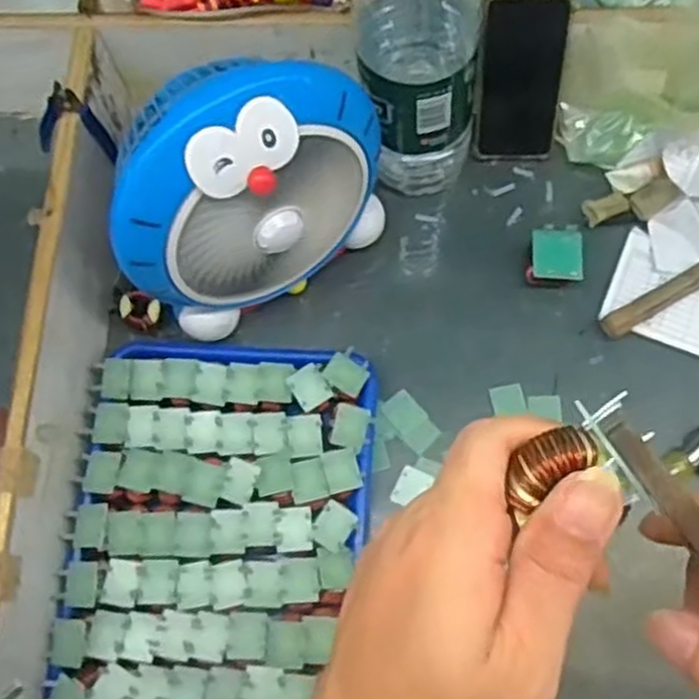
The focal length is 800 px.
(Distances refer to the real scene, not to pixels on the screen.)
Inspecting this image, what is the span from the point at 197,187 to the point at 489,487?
401 millimetres

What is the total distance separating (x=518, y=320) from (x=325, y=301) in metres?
0.190

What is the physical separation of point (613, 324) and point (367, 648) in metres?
0.562

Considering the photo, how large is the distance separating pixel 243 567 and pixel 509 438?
45.3 centimetres

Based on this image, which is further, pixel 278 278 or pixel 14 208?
pixel 14 208

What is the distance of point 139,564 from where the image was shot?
67.4 cm

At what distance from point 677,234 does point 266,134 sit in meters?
0.417

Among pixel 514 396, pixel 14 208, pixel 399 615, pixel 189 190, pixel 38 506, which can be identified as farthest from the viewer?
pixel 14 208

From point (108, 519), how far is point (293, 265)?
26.7 cm

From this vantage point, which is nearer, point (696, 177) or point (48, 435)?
point (48, 435)

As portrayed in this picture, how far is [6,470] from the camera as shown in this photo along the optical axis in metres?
0.626

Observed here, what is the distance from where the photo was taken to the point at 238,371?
0.721 meters

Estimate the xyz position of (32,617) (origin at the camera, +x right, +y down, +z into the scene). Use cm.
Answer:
(-25.0, 21.2, 64.9)

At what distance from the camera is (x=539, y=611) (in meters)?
0.236

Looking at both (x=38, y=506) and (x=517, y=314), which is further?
(x=517, y=314)

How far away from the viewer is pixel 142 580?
0.669m

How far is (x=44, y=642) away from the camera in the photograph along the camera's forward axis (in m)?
0.659

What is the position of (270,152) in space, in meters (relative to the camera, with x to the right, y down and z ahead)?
(-0.057, -0.144, 0.593)

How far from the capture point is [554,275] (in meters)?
0.725

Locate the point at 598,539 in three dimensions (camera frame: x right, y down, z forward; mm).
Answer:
(75, 57, 239)

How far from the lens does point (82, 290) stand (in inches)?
29.06

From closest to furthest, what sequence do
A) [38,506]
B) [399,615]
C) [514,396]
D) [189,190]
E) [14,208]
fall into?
[399,615], [189,190], [38,506], [514,396], [14,208]

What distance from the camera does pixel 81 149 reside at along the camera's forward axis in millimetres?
732
